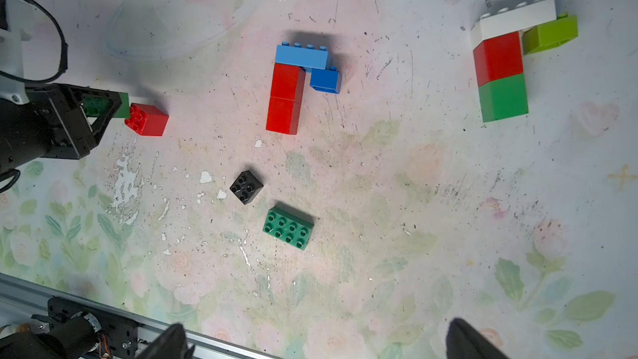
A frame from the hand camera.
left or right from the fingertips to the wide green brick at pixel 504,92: Right.
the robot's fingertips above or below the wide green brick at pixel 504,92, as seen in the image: Below.
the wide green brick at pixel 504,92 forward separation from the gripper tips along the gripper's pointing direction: 0.225 m.
